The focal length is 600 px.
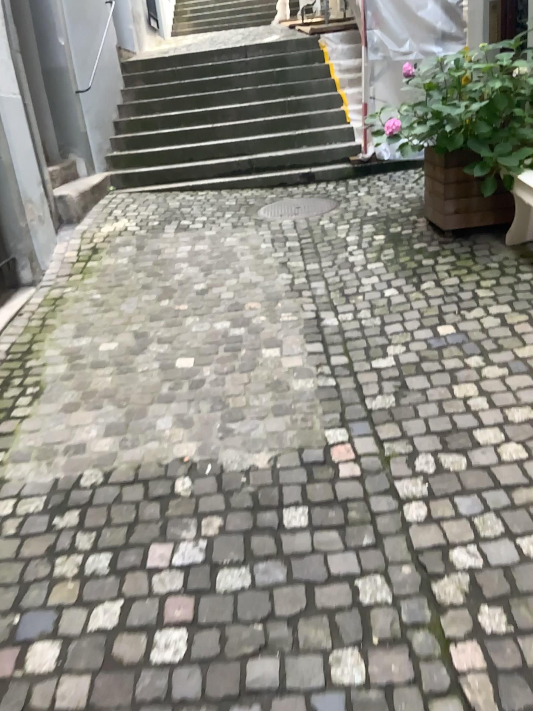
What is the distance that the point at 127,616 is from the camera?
1.65 m

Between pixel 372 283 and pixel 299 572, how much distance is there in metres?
2.11

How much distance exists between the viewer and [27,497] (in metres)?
2.13

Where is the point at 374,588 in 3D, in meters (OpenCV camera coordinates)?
(0.31, 0.68, 1.67)

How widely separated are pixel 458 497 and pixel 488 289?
1.56 m

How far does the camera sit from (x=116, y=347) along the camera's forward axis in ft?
10.3

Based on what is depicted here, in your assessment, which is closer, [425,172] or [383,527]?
[383,527]

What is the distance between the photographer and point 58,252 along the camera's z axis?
182 inches

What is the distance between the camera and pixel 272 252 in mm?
4207

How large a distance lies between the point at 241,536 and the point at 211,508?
6.8 inches

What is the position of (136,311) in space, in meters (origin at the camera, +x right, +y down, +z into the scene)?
(-0.77, -0.22, 3.54)

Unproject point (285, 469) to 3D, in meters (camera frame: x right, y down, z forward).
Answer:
(0.07, 0.44, 2.15)

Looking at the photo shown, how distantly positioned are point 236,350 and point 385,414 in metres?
0.90

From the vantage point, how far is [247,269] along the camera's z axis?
3977 millimetres

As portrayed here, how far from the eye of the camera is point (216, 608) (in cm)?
165

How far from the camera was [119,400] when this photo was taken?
266 cm

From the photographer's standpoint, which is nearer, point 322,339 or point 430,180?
point 322,339

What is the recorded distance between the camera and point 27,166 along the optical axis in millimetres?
4121

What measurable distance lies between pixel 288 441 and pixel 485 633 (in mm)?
987

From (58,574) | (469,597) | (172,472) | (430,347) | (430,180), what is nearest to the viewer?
(469,597)

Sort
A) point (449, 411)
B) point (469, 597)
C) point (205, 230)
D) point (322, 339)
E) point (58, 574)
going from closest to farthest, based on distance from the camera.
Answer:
point (469, 597), point (58, 574), point (449, 411), point (322, 339), point (205, 230)

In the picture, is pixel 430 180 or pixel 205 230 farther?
pixel 205 230

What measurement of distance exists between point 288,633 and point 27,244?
11.3 ft
